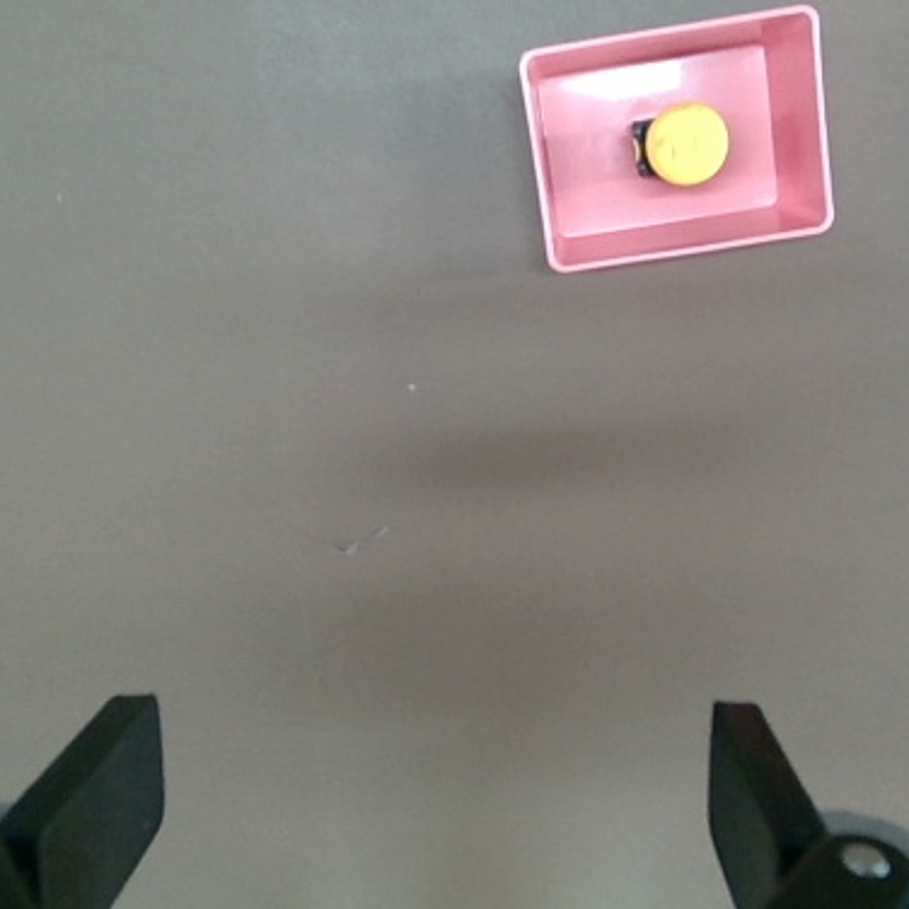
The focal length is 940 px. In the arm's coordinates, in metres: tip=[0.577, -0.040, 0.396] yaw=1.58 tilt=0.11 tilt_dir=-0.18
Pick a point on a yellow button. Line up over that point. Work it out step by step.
Yellow button: pixel (685, 139)
Where the gripper would land: (494, 338)
Gap right in the picture ≈ 0.094 m
Gap up in the picture ≈ 0.110 m
Picture right, in the arm's axes = (cos(yaw), sin(yaw)) = (cos(1.58), sin(1.58)) = (-0.009, 1.000)
Picture up, in the arm's axes = (-sin(yaw), cos(yaw)) = (-1.000, -0.009)
Move = gap right × picture right + gap up × picture up = 0.094 × (-0.009, 1.000) + 0.110 × (-1.000, -0.009) = (-0.111, 0.093) m
Target = tip + move = (0.577, -0.040) + (-0.111, 0.093) = (0.466, 0.053) m
Length of the move = √((-0.111)² + 0.093²) = 0.145 m
Lined up before the move (within 0.02 m)? 0.145 ≥ 0.02, so no
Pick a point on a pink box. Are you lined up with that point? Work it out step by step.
Pink box: pixel (755, 66)
Where the gripper would land: (494, 338)
Gap right in the picture ≈ 0.144 m
Gap up in the picture ≈ 0.152 m
Picture right, in the arm's axes = (cos(yaw), sin(yaw)) = (cos(1.58), sin(1.58)) = (-0.009, 1.000)
Picture up, in the arm's axes = (-sin(yaw), cos(yaw)) = (-1.000, -0.009)
Move = gap right × picture right + gap up × picture up = 0.144 × (-0.009, 1.000) + 0.152 × (-1.000, -0.009) = (-0.153, 0.143) m
Target = tip + move = (0.577, -0.040) + (-0.153, 0.143) = (0.424, 0.103) m
Length of the move = √((-0.153)² + 0.143²) = 0.209 m
Lined up (within 0.02 m)? 0.209 ≥ 0.02, so no
